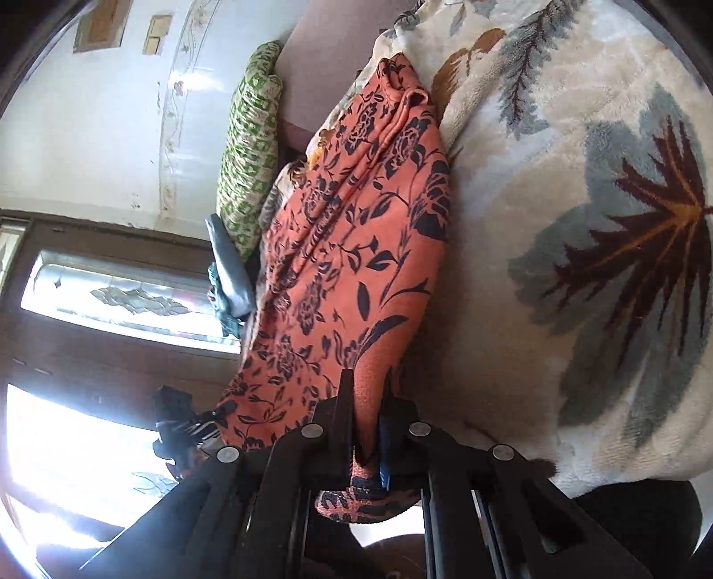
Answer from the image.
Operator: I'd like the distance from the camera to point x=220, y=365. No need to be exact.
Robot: 112 cm
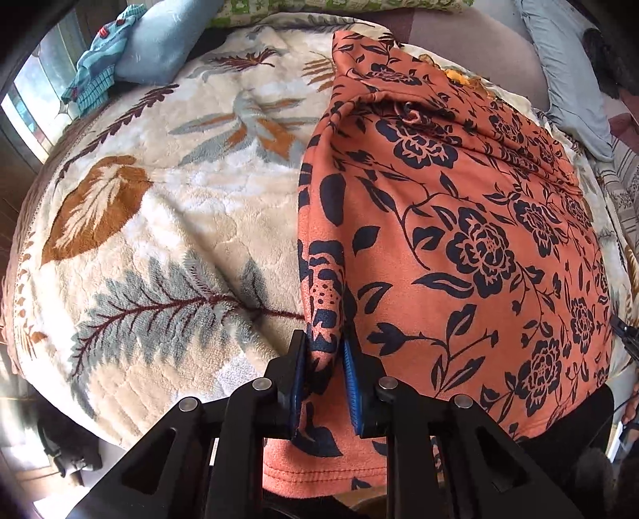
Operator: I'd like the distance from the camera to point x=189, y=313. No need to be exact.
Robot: 14 cm
